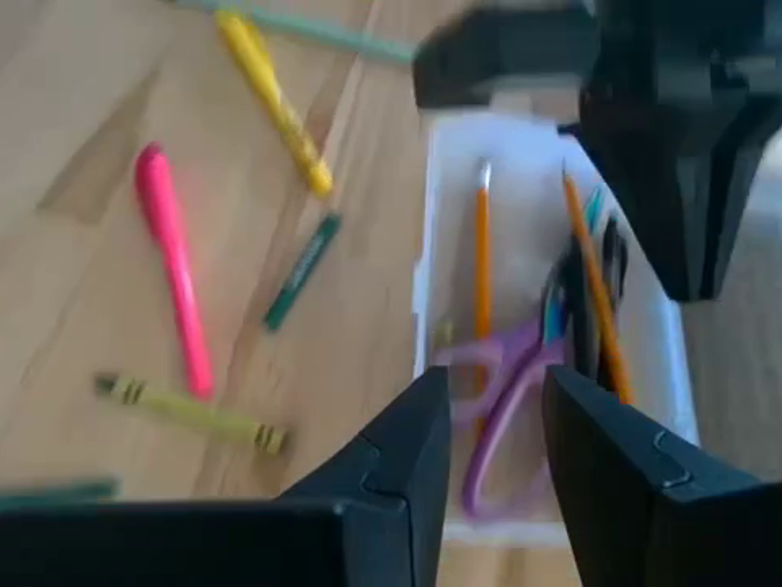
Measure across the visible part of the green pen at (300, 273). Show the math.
True size ≈ 7.1 cm
Opposite edges: (268, 327), (336, 214)
Size in the image = √((336 − 268)² + (327 − 214)²) = 132 px
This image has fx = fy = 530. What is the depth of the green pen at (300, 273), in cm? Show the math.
Depth = focal length × true size ÷ size in the image = 530 × 7.1 ÷ 132 = 28.5 cm
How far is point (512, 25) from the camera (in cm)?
12.5
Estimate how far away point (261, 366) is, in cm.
25.3
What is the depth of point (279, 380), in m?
0.252
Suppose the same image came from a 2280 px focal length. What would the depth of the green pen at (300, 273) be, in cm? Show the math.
Depth = focal length × true size ÷ size in the image = 2280 × 7.1 ÷ 132 = 122.6 cm
